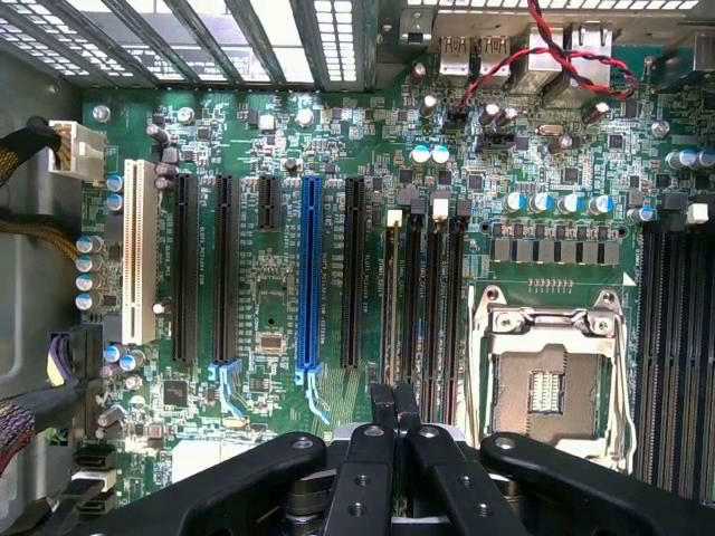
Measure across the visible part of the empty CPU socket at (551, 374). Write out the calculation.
True size ≈ 6.7 cm
Edge pixels: (487, 372), (622, 377)
Size in pixels = √((622 − 487)² + (377 − 372)²) = 135 px
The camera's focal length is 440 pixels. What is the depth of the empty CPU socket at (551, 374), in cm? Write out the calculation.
Depth = focal length × true size ÷ size in pixels = 440 × 6.7 ÷ 135 = 21.8 cm
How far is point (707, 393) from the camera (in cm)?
20.9
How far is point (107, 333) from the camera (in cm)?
21.6
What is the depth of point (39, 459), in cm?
20.7
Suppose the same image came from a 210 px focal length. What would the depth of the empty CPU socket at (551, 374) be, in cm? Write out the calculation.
Depth = focal length × true size ÷ size in pixels = 210 × 6.7 ÷ 135 = 10.4 cm
